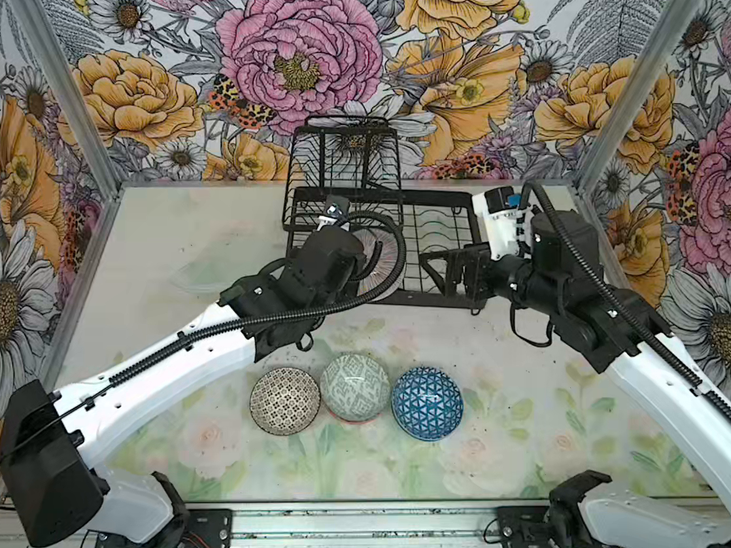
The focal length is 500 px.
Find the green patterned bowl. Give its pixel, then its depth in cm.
(355, 388), 88.0 cm
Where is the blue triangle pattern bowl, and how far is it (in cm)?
(427, 404), 85.6 cm
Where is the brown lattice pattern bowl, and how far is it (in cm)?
(285, 401), 87.9 cm
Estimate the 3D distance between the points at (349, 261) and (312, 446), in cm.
44.1
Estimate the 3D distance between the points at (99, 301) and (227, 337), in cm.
65.5
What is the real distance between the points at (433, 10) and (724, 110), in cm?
53.2
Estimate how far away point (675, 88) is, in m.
0.961
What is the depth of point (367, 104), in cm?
110.7
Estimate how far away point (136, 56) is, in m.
1.015
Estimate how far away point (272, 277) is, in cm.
59.0
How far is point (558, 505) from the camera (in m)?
0.678
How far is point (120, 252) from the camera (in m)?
1.114
